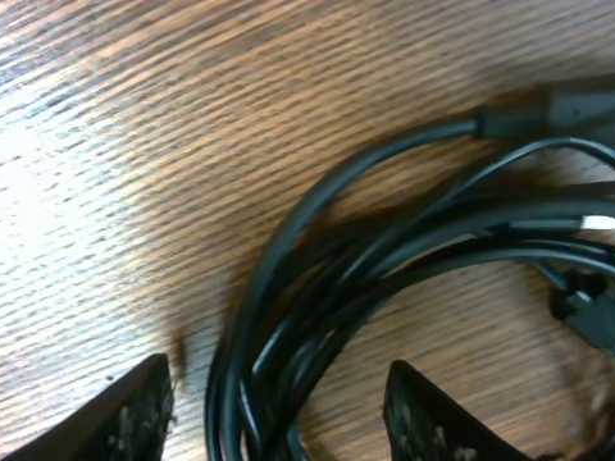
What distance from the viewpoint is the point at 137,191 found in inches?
3.40

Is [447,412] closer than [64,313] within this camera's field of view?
Yes

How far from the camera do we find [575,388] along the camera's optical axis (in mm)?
124

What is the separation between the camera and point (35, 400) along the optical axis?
0.323 feet

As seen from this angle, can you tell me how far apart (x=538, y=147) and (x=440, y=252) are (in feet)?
0.095

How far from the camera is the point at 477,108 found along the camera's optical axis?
0.092 meters

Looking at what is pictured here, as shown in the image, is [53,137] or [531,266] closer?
[53,137]

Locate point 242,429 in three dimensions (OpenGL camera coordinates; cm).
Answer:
(-1.5, -4.5, -9.4)

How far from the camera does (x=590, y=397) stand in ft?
0.413

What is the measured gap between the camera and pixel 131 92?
8.0 centimetres

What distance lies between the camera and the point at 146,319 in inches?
3.79

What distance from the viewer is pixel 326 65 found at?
0.084 meters

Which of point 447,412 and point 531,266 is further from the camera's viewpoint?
point 531,266

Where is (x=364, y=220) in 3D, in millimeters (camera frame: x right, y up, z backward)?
(13, 2, -95)

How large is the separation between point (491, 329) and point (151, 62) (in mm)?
104

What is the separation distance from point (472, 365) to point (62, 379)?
0.349ft

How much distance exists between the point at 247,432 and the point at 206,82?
0.076m

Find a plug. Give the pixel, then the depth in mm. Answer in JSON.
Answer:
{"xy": [591, 109], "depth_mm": 87}
